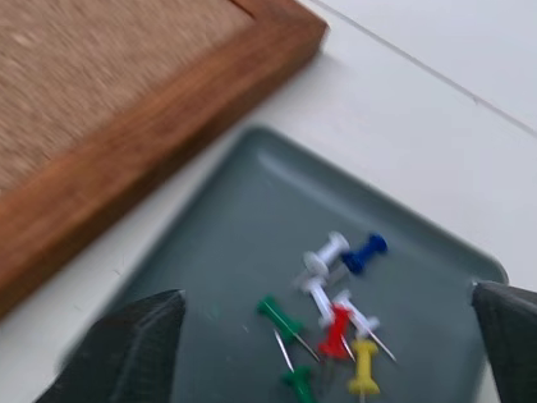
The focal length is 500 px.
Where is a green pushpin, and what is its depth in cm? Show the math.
Pixel: (289, 328)
Opposite edges: (260, 300), (320, 360)
Size in the image = sqrt((320 - 260)**2 + (360 - 300)**2) = 85 px
Physical size ~ 2.3 cm
Depth = focal length * physical size / size in the image = 500 * 2.3 / 85 = 13.5 cm
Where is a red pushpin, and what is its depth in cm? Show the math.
Pixel: (334, 347)
Opposite edges: (332, 305), (335, 358)
Size in the image = sqrt((335 - 332)**2 + (358 - 305)**2) = 53 px
Physical size ~ 1.5 cm
Depth = focal length * physical size / size in the image = 500 * 1.5 / 53 = 14.2 cm
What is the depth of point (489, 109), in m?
0.204
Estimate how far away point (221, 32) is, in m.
0.163
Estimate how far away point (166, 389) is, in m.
0.090
